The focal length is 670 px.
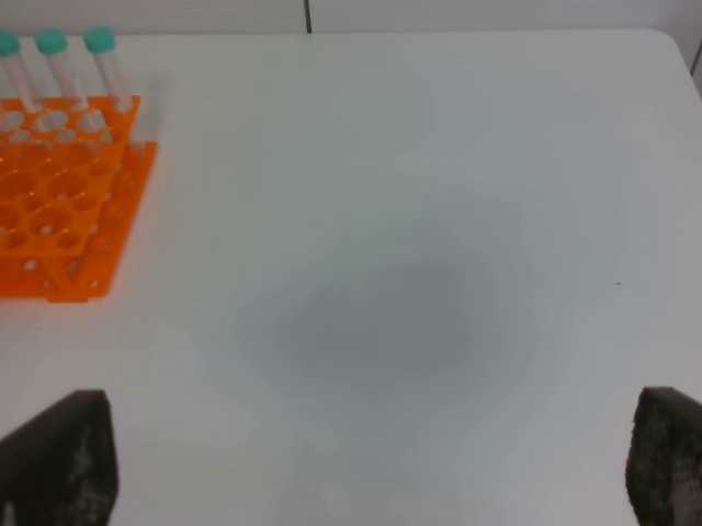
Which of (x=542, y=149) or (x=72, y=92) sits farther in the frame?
(x=542, y=149)

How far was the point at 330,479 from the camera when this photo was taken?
0.38m

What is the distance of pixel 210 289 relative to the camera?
0.48m

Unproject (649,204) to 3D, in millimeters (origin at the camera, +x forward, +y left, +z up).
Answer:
(520, -229, 46)

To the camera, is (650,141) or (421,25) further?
(421,25)

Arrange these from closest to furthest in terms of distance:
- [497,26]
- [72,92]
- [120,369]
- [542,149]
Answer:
[120,369] → [72,92] → [542,149] → [497,26]

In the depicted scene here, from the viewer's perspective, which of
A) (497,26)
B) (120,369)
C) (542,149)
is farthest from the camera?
(497,26)

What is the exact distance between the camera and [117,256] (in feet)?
1.62

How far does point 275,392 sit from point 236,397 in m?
0.03

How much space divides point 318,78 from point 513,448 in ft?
1.32

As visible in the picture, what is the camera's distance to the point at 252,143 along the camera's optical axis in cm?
58.3

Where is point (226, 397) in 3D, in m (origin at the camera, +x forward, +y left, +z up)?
(0.420, 0.080, -0.084)

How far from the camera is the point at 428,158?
56.3 centimetres

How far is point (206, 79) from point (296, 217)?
213 mm

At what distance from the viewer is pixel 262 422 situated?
40.8 centimetres

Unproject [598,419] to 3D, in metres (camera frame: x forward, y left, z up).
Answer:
(0.403, -0.146, -0.093)

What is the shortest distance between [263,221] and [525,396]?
0.771ft

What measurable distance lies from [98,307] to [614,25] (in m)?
0.55

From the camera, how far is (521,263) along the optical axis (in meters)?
0.48

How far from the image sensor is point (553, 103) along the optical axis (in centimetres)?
60.6

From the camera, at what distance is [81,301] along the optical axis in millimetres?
471

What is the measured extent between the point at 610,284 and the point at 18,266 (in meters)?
0.41

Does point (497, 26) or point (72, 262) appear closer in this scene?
point (72, 262)
